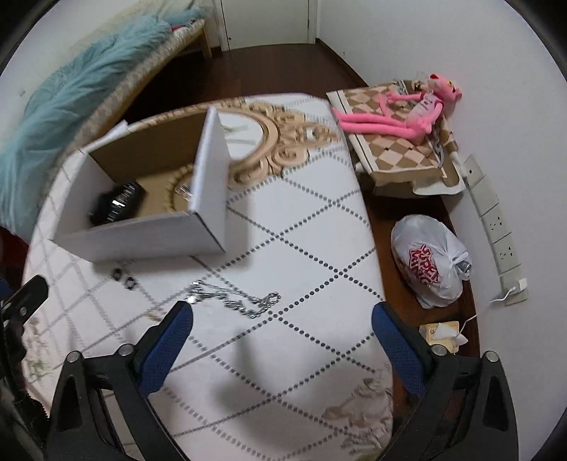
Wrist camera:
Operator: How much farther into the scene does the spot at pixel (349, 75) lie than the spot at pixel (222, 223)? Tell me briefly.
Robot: Approximately 36.9 inches.
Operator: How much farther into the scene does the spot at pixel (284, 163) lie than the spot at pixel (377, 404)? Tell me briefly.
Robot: Approximately 3.8 inches.
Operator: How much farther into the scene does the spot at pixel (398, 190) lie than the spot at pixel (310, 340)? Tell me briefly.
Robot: Approximately 15.4 inches.
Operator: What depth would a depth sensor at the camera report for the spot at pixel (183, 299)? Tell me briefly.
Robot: Roughly 6.7 inches.
